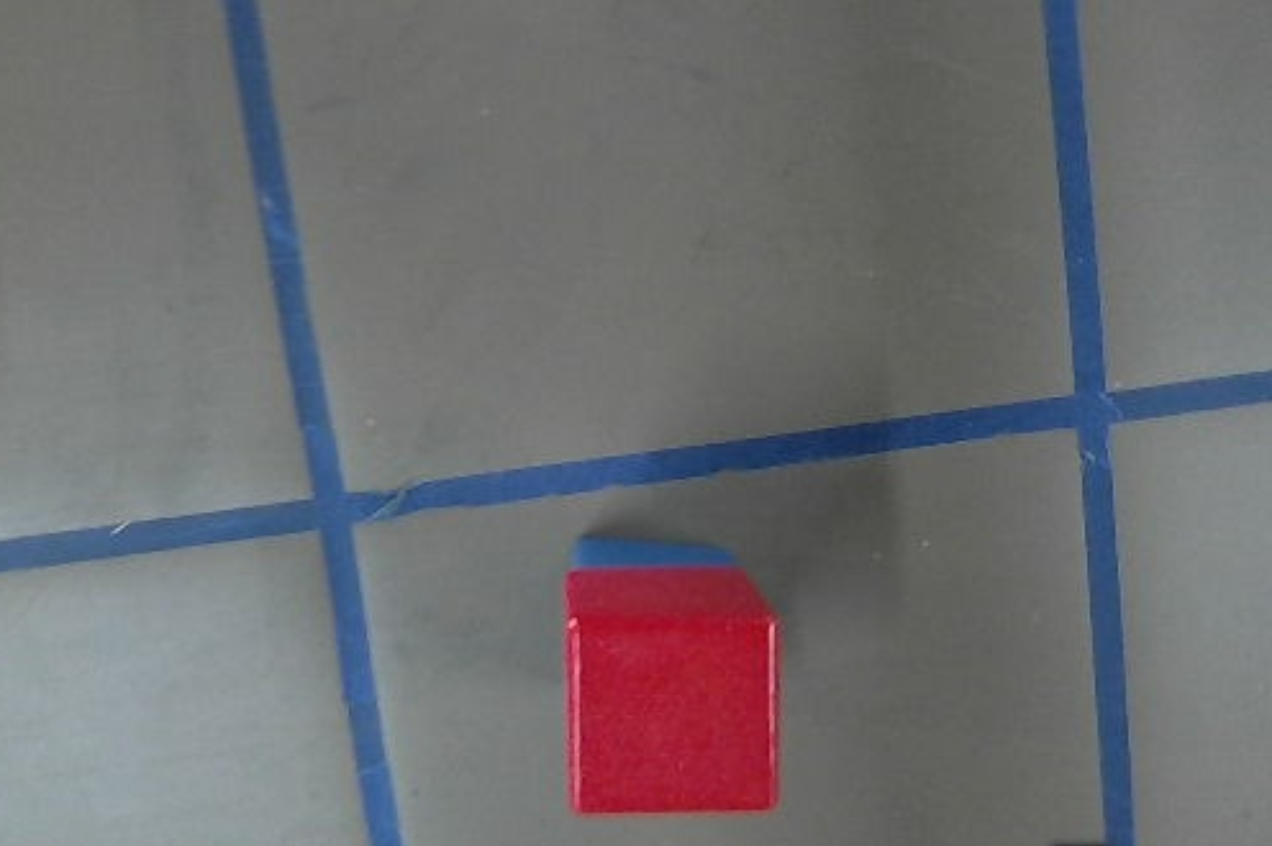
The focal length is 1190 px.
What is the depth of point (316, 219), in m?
0.35
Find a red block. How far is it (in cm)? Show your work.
Position in the image: (670, 647)
Edges: (570, 689), (775, 689)
Size in pixels = 775 - 570 = 205 px
Physical size ≈ 4.8 cm
Distance = focal length * physical size / size in pixels = 1190 * 4.8 / 205 = 27.9 cm
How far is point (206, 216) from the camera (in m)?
0.35
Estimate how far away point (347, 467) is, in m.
0.36
